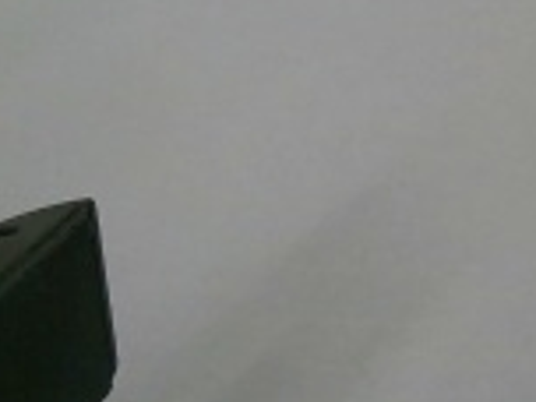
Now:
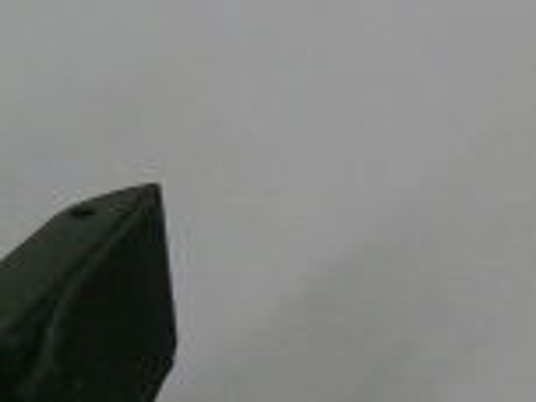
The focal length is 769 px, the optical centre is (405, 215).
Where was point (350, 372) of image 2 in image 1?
[275, 345]
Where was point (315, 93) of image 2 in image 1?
[234, 32]
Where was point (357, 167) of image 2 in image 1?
[282, 116]
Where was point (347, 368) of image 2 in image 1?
[271, 341]
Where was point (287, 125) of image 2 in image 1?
[202, 67]
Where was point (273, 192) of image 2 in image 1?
[186, 143]
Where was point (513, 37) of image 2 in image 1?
out of view
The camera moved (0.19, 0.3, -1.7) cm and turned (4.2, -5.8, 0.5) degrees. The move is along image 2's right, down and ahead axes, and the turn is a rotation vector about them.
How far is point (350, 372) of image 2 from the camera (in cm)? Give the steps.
In image 1: (275, 345)
Lens distortion: small
Without the rotation = (275, 345) rotated by (-4.2, 5.8, -0.5) degrees = (354, 403)
Disparity in y = 403 - 372 = 31 px
Pixels from centre = 403 - 215 = 188 px
Depth = (focal length × move down - pixels from centre × move ahead) / disparity = (769 × 0.3 - 188 × (-1.7)) / 31 = (230.7 - (-319.6)) / 31 = 550.3 / 31 = 17.8 cm
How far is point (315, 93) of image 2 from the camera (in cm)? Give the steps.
In image 1: (234, 32)
Lens distortion: small
Without the rotation = (234, 32) rotated by (-4.2, 5.8, -0.5) degrees = (315, 94)
Disparity in y = 94 - 93 = 1 px, too small to triangulate
Estimated depth ≈ 21.8 cm
